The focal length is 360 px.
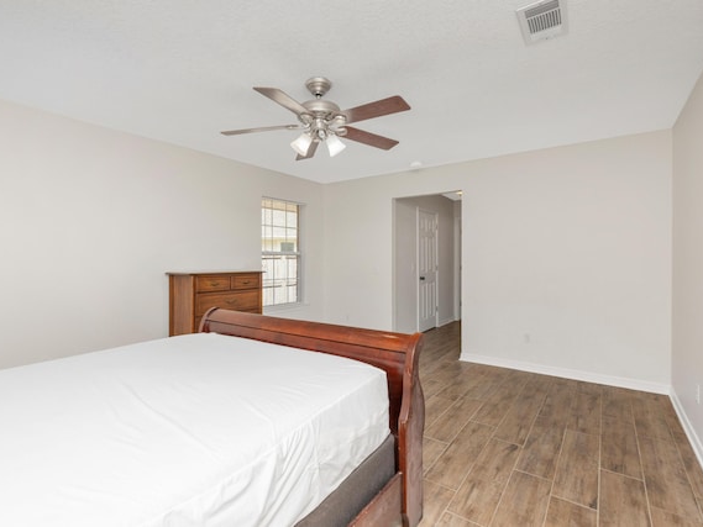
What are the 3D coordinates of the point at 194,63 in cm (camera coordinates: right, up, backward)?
(-95, 120, -213)

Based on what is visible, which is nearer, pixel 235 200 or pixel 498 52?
pixel 498 52

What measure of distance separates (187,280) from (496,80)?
303 centimetres

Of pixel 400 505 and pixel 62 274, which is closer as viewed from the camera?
pixel 400 505

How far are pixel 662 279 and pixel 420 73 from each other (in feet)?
9.76

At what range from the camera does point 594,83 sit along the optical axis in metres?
2.47

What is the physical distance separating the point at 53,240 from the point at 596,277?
4916 millimetres

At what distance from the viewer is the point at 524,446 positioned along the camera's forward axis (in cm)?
243

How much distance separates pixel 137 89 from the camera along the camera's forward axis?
2.45 m

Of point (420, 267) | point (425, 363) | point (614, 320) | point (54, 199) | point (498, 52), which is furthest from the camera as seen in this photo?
point (420, 267)

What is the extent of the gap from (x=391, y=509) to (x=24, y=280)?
3.04m

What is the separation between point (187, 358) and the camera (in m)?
1.79

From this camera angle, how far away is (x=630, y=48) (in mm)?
2063

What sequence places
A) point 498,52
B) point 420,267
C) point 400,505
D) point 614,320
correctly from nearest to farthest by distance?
point 400,505 < point 498,52 < point 614,320 < point 420,267

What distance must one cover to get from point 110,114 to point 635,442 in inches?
180

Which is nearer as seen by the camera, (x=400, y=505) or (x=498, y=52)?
(x=400, y=505)

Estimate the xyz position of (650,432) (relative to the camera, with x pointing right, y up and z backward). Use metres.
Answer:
(2.11, -1.20, -2.62)

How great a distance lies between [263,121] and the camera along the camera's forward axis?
9.87 feet

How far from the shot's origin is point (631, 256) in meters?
3.51

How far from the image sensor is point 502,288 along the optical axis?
4.20 meters

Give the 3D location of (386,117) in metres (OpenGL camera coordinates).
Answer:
(0.28, 1.20, -2.97)

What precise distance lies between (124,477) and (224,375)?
71cm

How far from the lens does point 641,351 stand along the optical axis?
3.47m
